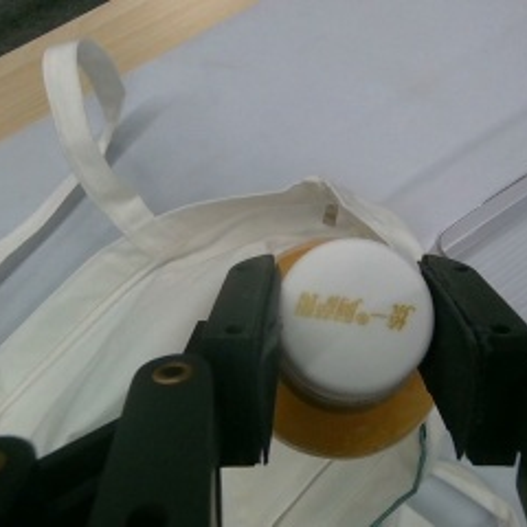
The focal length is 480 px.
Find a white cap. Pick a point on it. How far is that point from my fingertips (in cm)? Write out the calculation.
Where the fingertips would meet: pixel (343, 295), depth ~ 11.4 cm
White cap: pixel (356, 301), depth ~ 9.2 cm
Ahead = object depth - fingertip depth = 9.2 - 11.4 = -2.2 cm
Right of the fingertips ~ 0.1 cm
Down from the fingertips ~ 0.0 cm
Distance = sqrt(ahead**2 + right**2 + down**2) = sqrt((-2.2)**2 + 0.1**2 + 0.0**2) = 2.2 cm
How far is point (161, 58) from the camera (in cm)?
40.0
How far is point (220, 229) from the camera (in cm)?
31.2
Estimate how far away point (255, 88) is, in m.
0.392
